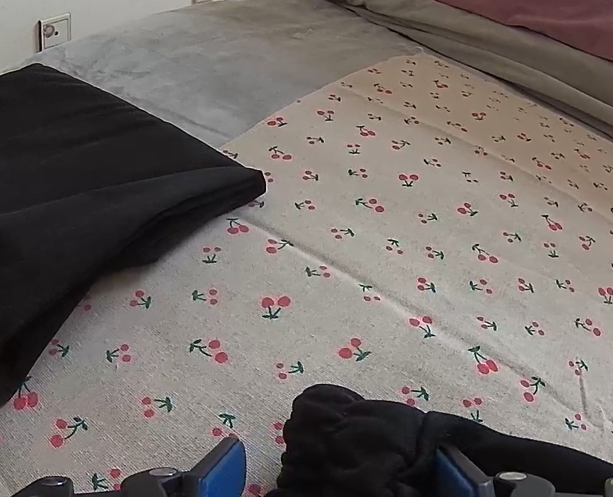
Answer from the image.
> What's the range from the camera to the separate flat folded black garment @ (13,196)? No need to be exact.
Around 233mm.
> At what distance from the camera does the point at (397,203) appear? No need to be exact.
Depth: 309mm.
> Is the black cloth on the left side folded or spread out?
Folded
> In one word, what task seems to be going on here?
Folding
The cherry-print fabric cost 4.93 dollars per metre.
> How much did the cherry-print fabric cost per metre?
The cherry-print fabric cost 4.93 dollars per metre.
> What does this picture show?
A gripper is at a black, gathered piece of fabric on a bed with a cherry-print cover, with another black cloth lying to the left.
